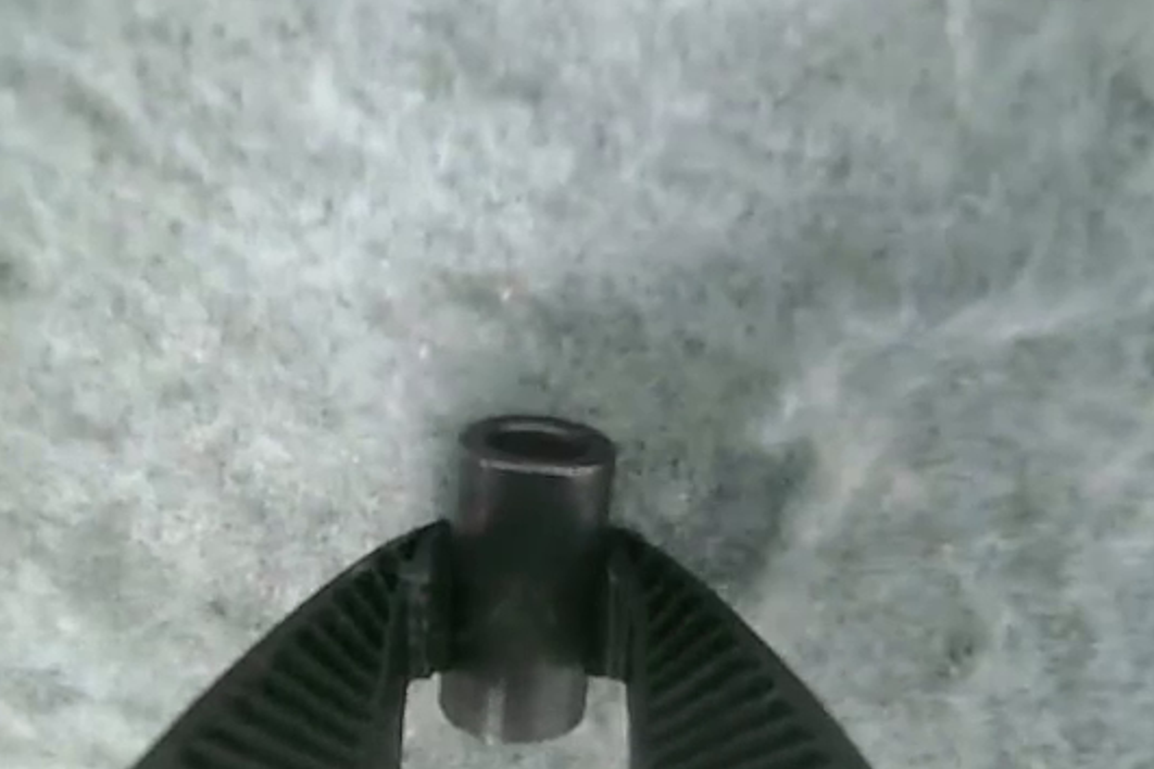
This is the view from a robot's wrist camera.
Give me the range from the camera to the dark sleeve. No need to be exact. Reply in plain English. The camera's distance to the dark sleeve comes out to 11 cm.
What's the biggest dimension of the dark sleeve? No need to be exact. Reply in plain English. Physically, the dark sleeve is about 4 cm in length.
